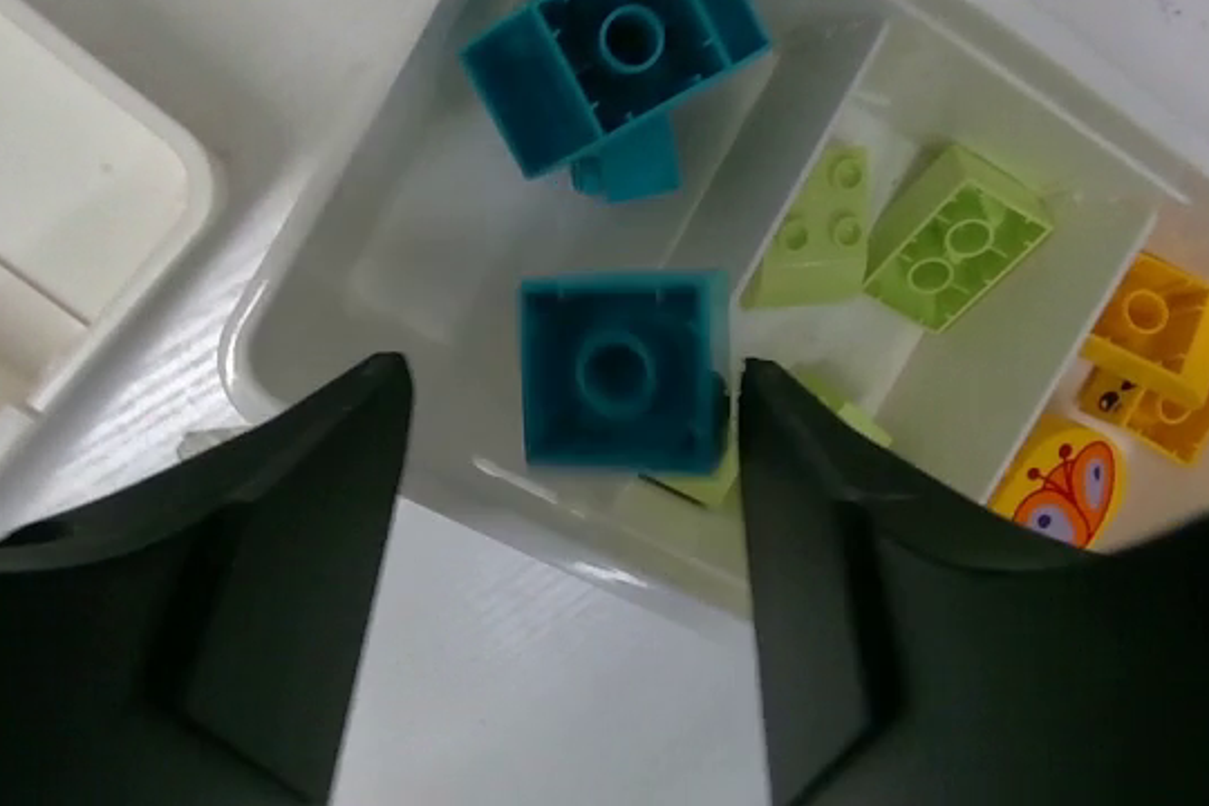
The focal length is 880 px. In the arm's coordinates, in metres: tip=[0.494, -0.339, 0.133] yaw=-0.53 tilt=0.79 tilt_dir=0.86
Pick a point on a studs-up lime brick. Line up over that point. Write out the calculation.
Studs-up lime brick: pixel (963, 225)
Spot straight below the gripper: (505, 295)
Gap right in the image ≈ 0.125 m
Gap up in the image ≈ 0.022 m
Image right, in the arm's axes = (cos(yaw), sin(yaw)) = (cos(-0.53), sin(-0.53)) = (0.863, -0.506)
Image up, in the arm's axes = (-sin(yaw), cos(yaw)) = (0.506, 0.863)
Move = gap right × image right + gap up × image up = 0.125 × (0.863, -0.506) + 0.022 × (0.506, 0.863) = (0.119, -0.044) m
Target = tip + move = (0.494, -0.339) + (0.119, -0.044) = (0.613, -0.383) m
Length of the move = √(0.119² + (-0.044)²) = 0.127 m
Lined up before the move (within 0.02 m)? 0.127 ≥ 0.02, so no
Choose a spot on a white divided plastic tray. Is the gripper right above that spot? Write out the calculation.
White divided plastic tray: pixel (910, 57)
Spot straight below the gripper: (505, 295)
Gap right in the image ≈ 0.089 m
Gap up in the image ≈ 0.062 m
Image right, in the arm's axes = (cos(yaw), sin(yaw)) = (cos(-0.53), sin(-0.53)) = (0.863, -0.506)
Image up, in the arm's axes = (-sin(yaw), cos(yaw)) = (0.506, 0.863)
Move = gap right × image right + gap up × image up = 0.089 × (0.863, -0.506) + 0.062 × (0.506, 0.863) = (0.108, 0.008) m
Target = tip + move = (0.494, -0.339) + (0.108, 0.008) = (0.602, -0.331) m
Length of the move = √(0.108² + 0.008²) = 0.108 m
Lined up (within 0.02 m)? 0.108 ≥ 0.02, so no
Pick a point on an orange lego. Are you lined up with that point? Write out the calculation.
Orange lego: pixel (1163, 332)
Spot straight below the gripper: (505, 295)
Gap right in the image ≈ 0.195 m
Gap up in the image ≈ -0.010 m
Image right, in the arm's axes = (cos(yaw), sin(yaw)) = (cos(-0.53), sin(-0.53)) = (0.863, -0.506)
Image up, in the arm's axes = (-sin(yaw), cos(yaw)) = (0.506, 0.863)
Move = gap right × image right + gap up × image up = 0.195 × (0.863, -0.506) + (-0.010) × (0.506, 0.863) = (0.163, -0.107) m
Target = tip + move = (0.494, -0.339) + (0.163, -0.107) = (0.657, -0.446) m
Length of the move = √(0.163² + (-0.107)²) = 0.195 m
Lined up (within 0.02 m)? 0.195 ≥ 0.02, so no
